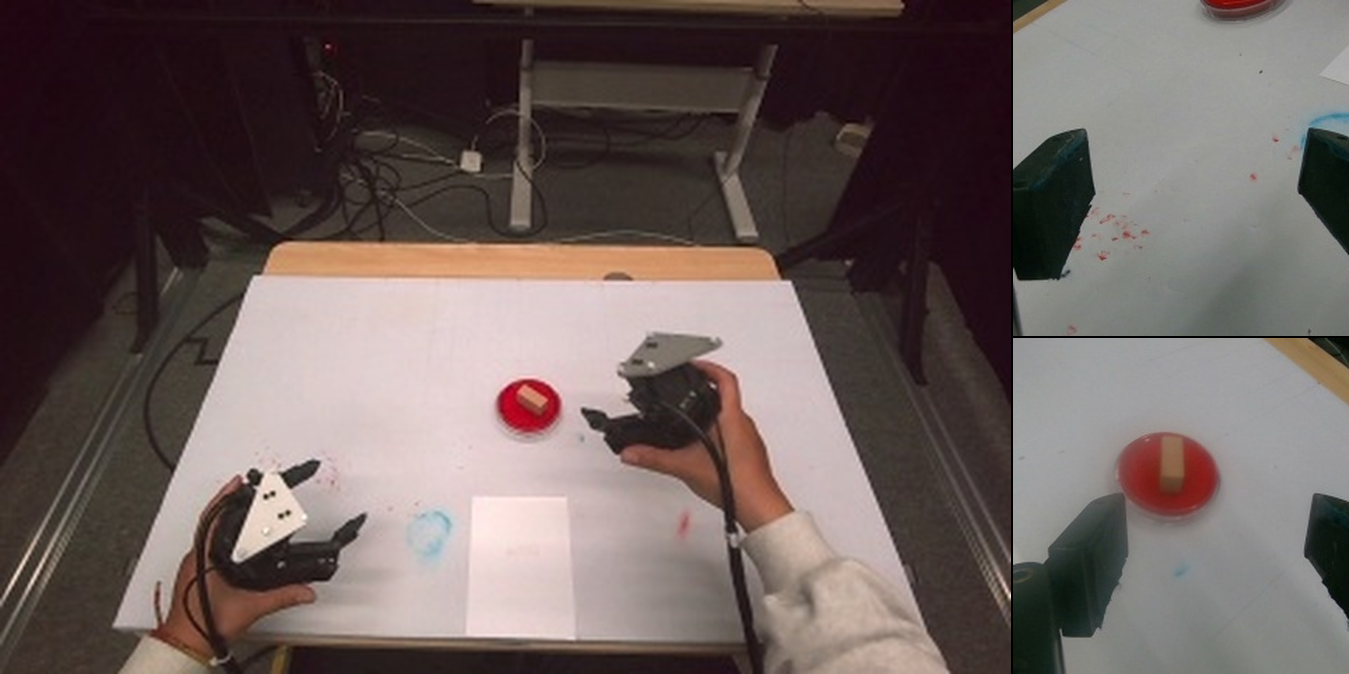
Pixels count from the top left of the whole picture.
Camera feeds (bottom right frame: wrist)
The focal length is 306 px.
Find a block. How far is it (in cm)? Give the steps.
Location: (1173, 463)
Edges: (1172, 435), (1172, 492)
Span in the image = 492 − 435 = 57 px
Real span ≈ 4.2 cm
Distance from the camera = focal length × real span / span in the image = 306 × 4.2 / 57 = 22.5 cm
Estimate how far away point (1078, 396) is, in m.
0.273
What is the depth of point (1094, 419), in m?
0.262
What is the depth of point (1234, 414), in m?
0.297
